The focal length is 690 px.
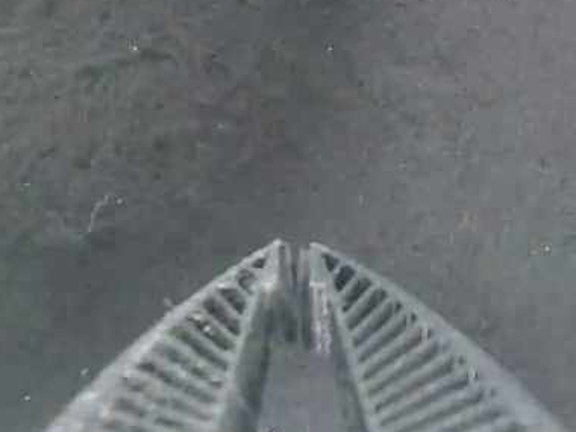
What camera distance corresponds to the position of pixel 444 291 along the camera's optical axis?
0.647 ft

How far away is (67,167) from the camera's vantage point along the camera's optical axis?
198mm

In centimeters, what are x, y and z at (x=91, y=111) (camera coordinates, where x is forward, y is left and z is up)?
(20.4, 5.6, 3.0)

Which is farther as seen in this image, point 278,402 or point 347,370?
point 278,402

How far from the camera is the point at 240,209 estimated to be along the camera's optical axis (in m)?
0.199

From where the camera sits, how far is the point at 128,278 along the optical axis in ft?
0.625

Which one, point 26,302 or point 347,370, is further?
point 26,302

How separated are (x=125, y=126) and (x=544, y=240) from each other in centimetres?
13.0

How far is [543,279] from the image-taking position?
201 mm

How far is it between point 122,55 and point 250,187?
0.185ft

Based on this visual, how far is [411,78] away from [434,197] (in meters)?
0.041

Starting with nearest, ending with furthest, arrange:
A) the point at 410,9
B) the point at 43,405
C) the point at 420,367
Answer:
the point at 420,367, the point at 43,405, the point at 410,9

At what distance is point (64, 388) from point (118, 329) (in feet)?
0.061

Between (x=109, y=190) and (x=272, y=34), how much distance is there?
7.0cm

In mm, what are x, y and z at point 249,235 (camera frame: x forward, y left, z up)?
(196, 11, -6)

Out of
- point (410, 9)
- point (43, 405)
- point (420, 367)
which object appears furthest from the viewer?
point (410, 9)

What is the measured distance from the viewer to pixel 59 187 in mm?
196

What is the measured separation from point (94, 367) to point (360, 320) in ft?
0.317

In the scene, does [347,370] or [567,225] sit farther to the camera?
[567,225]

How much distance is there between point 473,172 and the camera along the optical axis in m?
0.209

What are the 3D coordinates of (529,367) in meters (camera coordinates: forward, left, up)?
(0.193, -0.068, -0.043)

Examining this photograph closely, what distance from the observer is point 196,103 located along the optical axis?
0.682ft

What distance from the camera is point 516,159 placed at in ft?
0.694
